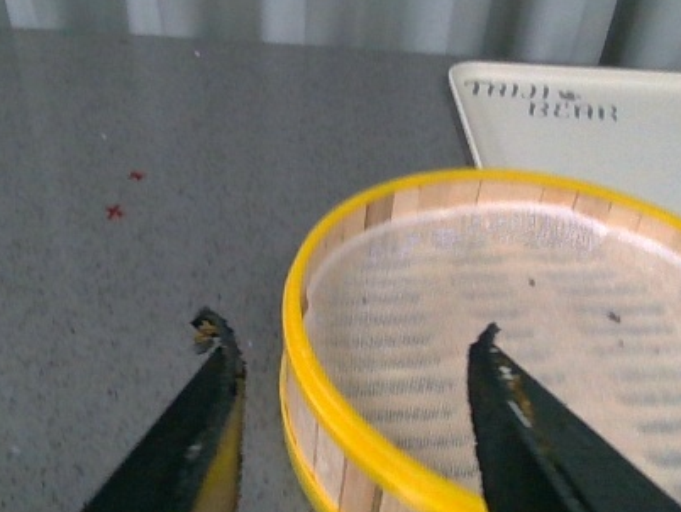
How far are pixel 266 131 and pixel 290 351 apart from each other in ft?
1.053

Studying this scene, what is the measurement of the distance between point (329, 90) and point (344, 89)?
0.016 meters

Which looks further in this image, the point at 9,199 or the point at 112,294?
the point at 9,199

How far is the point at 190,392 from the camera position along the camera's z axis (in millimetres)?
84

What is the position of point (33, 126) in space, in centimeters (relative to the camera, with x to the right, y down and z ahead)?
(-25.2, -10.6, 53.2)

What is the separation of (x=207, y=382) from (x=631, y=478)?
0.050 m

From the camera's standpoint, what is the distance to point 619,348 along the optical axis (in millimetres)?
328

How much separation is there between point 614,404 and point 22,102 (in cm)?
51.6

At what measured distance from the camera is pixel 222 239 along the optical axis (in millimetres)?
422

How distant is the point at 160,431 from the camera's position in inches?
3.04

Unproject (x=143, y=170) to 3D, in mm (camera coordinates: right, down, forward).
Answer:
(-146, -63, 487)

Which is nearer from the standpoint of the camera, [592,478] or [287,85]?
[592,478]

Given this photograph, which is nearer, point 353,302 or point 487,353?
point 487,353

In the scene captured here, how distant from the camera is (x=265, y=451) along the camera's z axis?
0.298m

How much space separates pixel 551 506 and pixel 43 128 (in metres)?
0.543

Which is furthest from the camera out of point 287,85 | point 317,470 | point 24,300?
point 287,85

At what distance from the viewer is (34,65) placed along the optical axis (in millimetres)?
641

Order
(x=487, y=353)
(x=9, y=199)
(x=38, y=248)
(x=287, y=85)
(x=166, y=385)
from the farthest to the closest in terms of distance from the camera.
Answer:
(x=287, y=85)
(x=9, y=199)
(x=38, y=248)
(x=166, y=385)
(x=487, y=353)

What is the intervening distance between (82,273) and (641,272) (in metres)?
0.308

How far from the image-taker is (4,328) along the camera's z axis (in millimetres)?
344

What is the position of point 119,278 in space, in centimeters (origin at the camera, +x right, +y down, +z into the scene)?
(-12.8, 1.3, 38.3)

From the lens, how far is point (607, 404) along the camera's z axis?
299 mm

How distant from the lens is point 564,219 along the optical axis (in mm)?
383
